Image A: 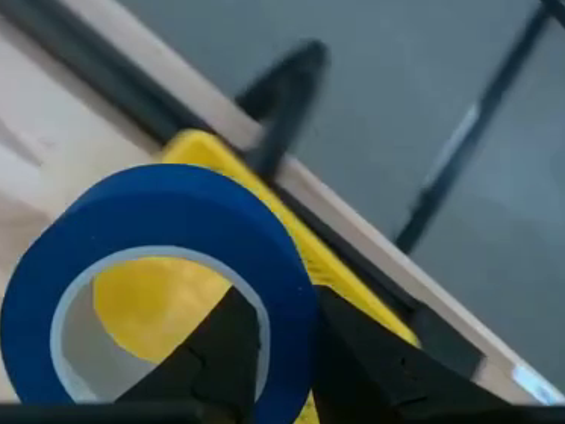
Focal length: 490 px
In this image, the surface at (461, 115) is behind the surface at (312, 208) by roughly 1176mm.
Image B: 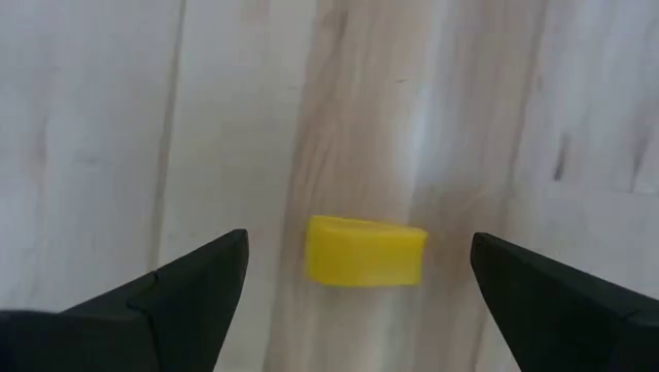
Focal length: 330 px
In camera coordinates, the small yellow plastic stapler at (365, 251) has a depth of 103mm.
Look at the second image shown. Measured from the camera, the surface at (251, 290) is 122mm away.
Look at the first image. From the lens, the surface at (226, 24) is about 1181mm away.
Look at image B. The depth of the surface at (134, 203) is 119mm.
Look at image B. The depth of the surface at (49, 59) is 115mm.
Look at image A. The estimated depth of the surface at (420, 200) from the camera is 1380mm.
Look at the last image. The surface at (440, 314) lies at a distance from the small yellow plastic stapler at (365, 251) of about 44mm.
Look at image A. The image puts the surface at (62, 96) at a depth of 237mm.
